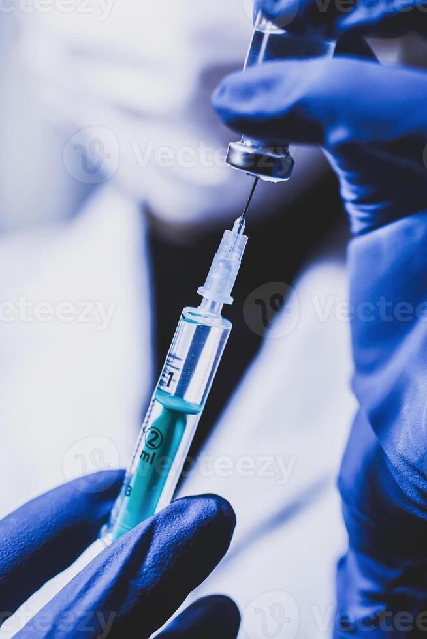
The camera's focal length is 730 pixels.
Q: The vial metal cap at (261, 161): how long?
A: 0.5 inches
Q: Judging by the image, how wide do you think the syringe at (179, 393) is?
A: 0.4 inches
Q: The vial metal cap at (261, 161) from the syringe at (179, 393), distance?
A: 2.1 inches
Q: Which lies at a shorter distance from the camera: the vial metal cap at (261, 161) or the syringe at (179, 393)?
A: the vial metal cap
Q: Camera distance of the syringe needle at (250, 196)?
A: 5.8 inches
